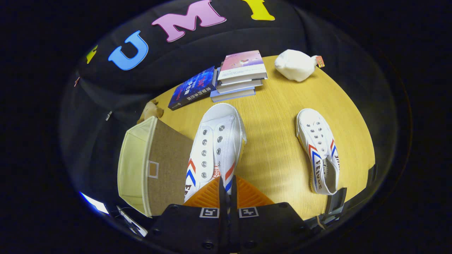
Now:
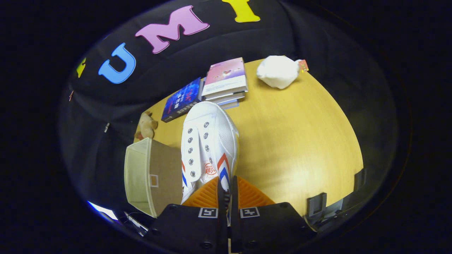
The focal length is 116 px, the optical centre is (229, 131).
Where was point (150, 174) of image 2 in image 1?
[150, 161]
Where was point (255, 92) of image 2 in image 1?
[273, 83]
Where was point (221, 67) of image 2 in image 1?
[238, 57]
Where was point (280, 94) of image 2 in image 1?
[298, 86]
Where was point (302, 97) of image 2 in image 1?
[319, 91]
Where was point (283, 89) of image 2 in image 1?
[300, 82]
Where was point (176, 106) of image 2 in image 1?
[186, 92]
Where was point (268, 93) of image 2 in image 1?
[286, 85]
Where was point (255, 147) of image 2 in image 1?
[275, 136]
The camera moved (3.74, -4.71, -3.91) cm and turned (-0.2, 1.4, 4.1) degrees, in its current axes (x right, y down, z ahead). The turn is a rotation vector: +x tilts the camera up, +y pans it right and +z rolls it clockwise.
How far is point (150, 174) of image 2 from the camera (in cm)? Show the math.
In image 1: (150, 161)
Lens distortion: too large to triangulate
Depth ~ 23.1 cm
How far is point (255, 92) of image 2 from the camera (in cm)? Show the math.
In image 1: (273, 83)
Lens distortion: too large to triangulate
Depth ~ 43.6 cm
